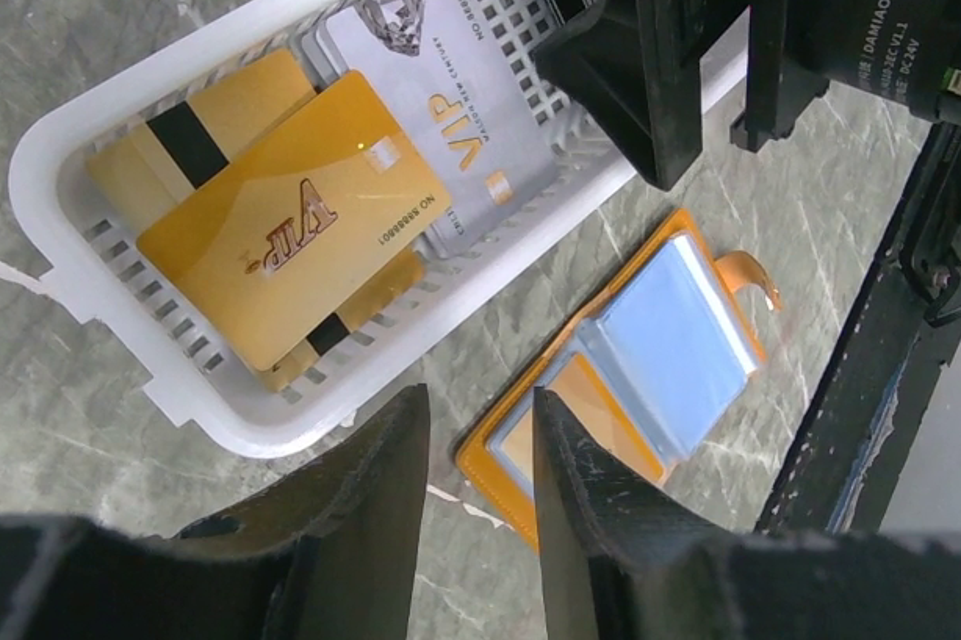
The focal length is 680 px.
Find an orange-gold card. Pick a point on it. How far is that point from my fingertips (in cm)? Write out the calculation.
Where the fingertips would meet: at (479, 401), depth ≈ 14.9 cm
Orange-gold card: at (326, 199), depth ≈ 21.2 cm
Ahead = object depth − fingertip depth = 21.2 − 14.9 = 6.3 cm
Right of the fingertips ≈ -5.1 cm
Down from the fingertips ≈ -5.6 cm
Total distance = √(ahead² + right² + down²) = √(6.3² + (-5.1)² + (-5.6)²) = 9.9 cm
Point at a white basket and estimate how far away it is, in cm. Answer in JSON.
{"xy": [105, 285], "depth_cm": 16.9}
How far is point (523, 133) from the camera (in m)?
0.248
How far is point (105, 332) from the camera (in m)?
0.201
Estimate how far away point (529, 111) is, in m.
0.248
